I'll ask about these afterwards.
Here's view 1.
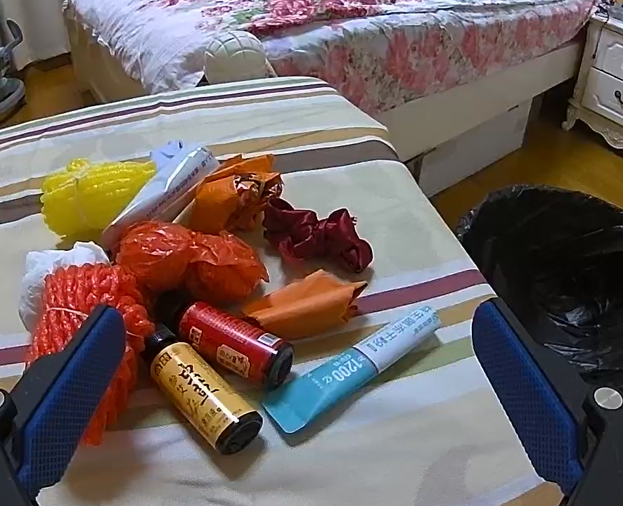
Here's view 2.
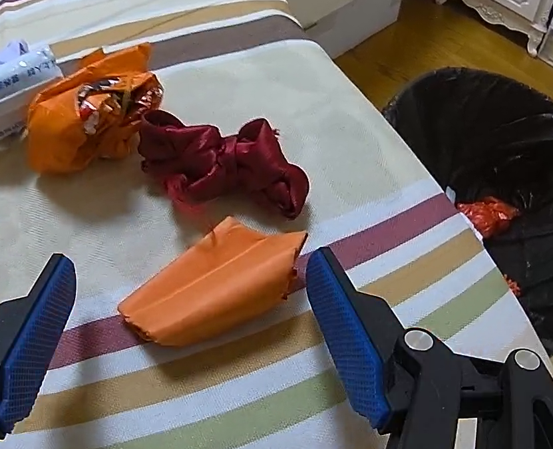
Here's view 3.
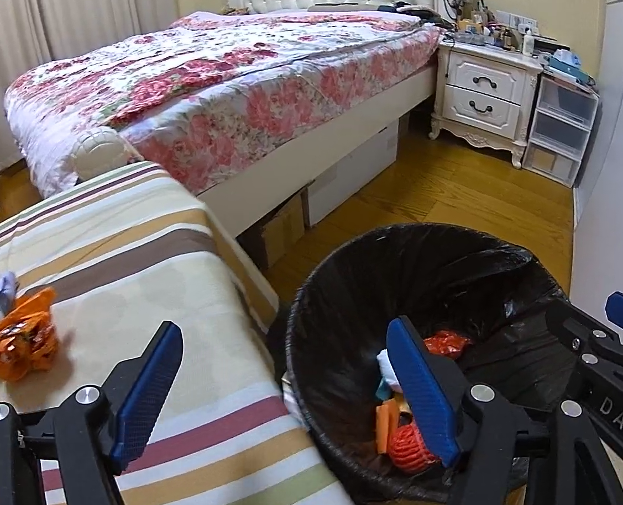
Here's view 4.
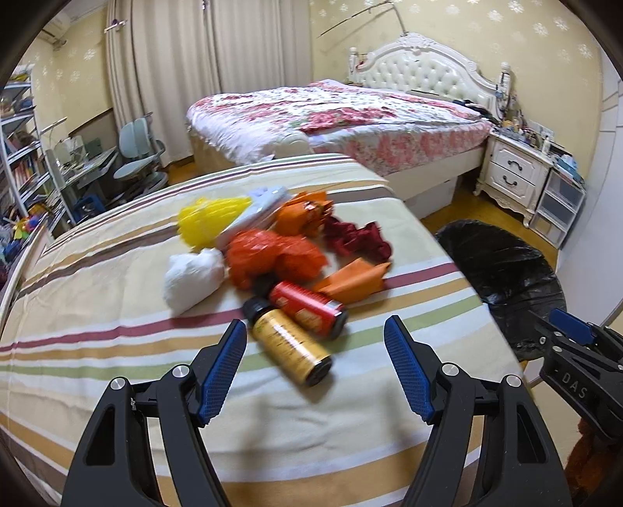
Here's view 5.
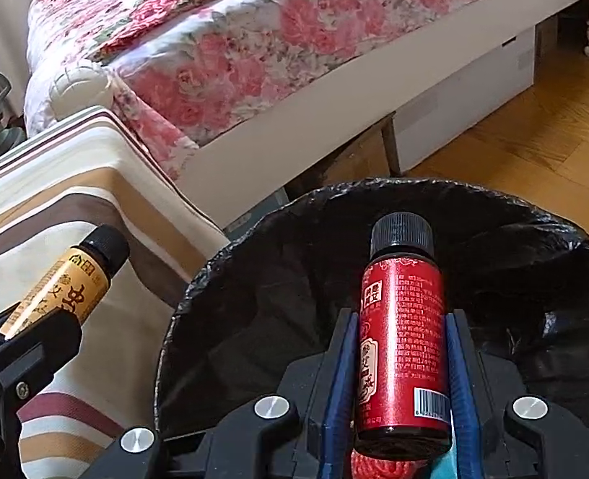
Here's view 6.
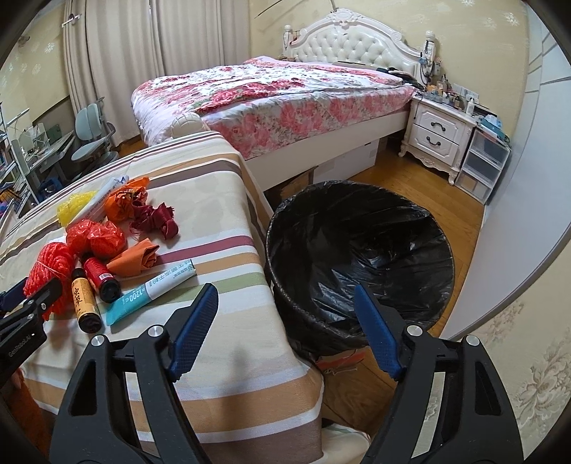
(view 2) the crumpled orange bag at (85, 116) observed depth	12.2 cm
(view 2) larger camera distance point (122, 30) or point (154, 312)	Point (122, 30)
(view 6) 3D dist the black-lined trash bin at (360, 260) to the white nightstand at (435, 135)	148.7 cm
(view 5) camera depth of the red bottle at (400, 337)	10.3 cm
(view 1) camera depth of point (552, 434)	7.1 cm
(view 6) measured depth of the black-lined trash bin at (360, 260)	40.2 cm
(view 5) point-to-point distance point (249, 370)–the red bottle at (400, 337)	20.9 cm
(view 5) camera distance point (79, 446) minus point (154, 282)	-16.3 cm
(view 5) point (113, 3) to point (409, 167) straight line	83.5 cm
